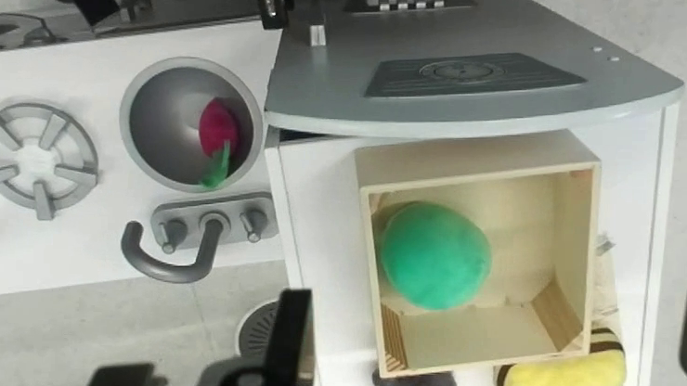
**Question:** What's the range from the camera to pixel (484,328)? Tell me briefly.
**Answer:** In camera coordinates, pixel (484,328) has a depth of 447 mm.

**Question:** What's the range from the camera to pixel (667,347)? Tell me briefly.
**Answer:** In camera coordinates, pixel (667,347) has a depth of 1458 mm.

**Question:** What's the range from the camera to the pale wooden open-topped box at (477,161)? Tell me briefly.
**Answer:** In camera coordinates, the pale wooden open-topped box at (477,161) has a depth of 384 mm.

